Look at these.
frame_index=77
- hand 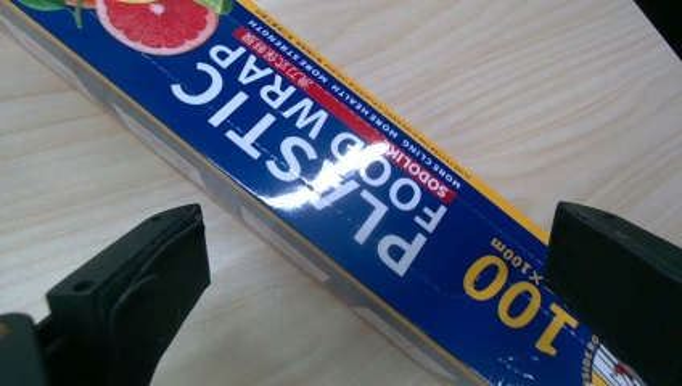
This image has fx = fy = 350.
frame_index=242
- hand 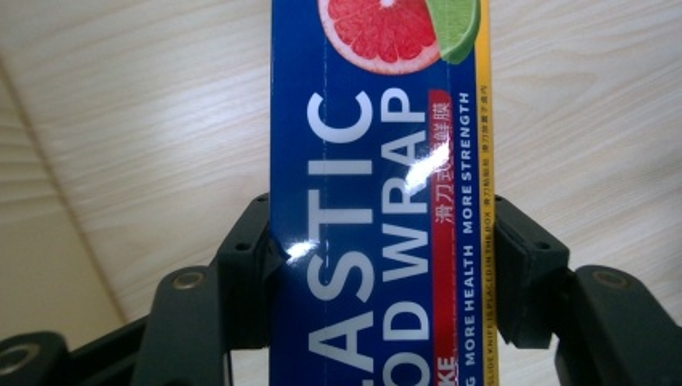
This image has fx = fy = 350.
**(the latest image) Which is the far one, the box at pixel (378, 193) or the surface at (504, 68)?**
the surface at (504, 68)

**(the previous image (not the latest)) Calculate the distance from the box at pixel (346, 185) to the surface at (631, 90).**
9.3 inches

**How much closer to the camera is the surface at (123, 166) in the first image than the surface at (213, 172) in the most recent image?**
2.7 inches

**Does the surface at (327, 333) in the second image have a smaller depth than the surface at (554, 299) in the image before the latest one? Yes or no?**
yes

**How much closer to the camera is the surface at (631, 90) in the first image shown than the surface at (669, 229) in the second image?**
1.9 inches

